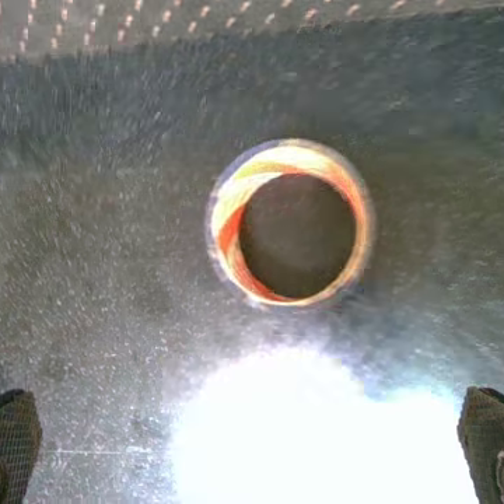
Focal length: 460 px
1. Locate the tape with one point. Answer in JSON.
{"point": [223, 240]}
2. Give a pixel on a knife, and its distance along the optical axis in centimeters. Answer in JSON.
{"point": null, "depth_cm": null}
